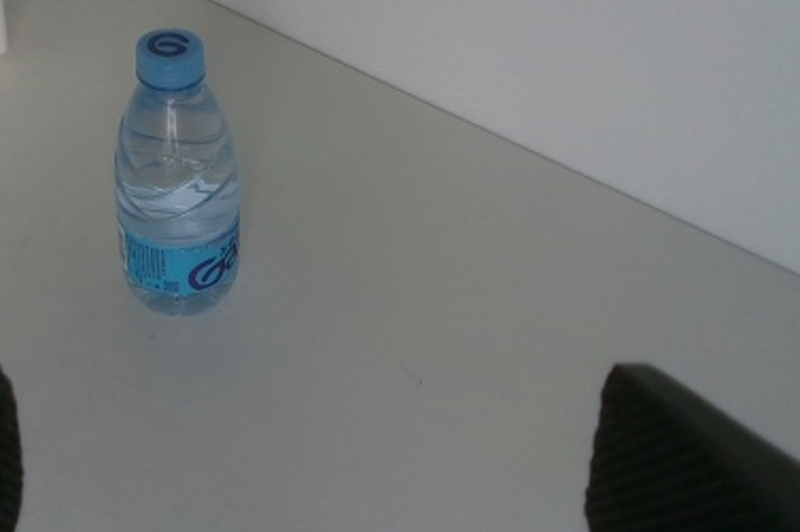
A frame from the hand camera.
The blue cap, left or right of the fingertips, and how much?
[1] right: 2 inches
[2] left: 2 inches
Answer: 2
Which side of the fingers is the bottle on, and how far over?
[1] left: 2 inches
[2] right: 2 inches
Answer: 1
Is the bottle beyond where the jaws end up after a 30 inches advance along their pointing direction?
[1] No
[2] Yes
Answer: 1
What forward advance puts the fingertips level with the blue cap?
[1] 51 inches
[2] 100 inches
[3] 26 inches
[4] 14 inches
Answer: 4
